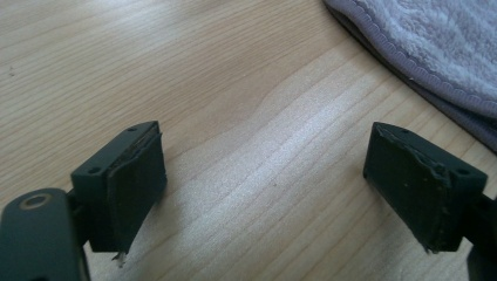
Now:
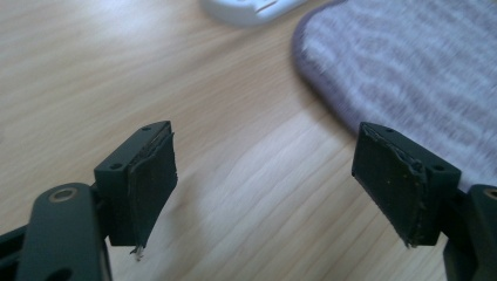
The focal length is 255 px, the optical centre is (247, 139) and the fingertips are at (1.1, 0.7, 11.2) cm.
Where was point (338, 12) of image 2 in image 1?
out of view
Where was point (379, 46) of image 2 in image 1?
out of view
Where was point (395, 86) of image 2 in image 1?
[441, 13]
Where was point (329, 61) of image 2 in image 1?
out of view
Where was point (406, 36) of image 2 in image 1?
out of view
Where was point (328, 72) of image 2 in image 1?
[363, 2]
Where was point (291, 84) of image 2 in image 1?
[320, 21]
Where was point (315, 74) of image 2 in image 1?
[350, 5]
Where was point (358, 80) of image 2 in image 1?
[397, 11]
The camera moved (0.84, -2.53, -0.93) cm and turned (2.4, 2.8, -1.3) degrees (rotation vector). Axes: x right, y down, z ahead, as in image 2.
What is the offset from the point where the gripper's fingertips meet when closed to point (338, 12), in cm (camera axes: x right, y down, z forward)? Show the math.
Match in image 1: out of view, so can't triangulate
Depth by eye ≈ 16.7 cm
Right of the camera ≈ 6.0 cm
Down from the camera ≈ -8.5 cm
From the fingertips = (right, down, depth) - fingertips = (6.0, -8.5, 16.7) - (1.1, 0.7, 11.2) = (4.9, -9.2, 5.5) cm
If I closed now, would that point be between the fingertips? no
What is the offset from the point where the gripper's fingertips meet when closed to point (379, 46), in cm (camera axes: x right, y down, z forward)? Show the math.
Match in image 1: out of view, so can't triangulate
Depth by eye ≈ 15.9 cm
Right of the camera = (x - centre x) · depth / focal length = (379 - 247) · 15.9 / 255 = 8.2 cm
Down from the camera = (y - centre y) · depth / focal length = (46 - 139) · 15.9 / 255 = -5.8 cm
From the fingertips = (right, down, depth) - fingertips = (8.2, -5.8, 15.9) - (1.1, 0.7, 11.2) = (7.1, -6.5, 4.7) cm
If I closed now, would that point be between the fingertips? no
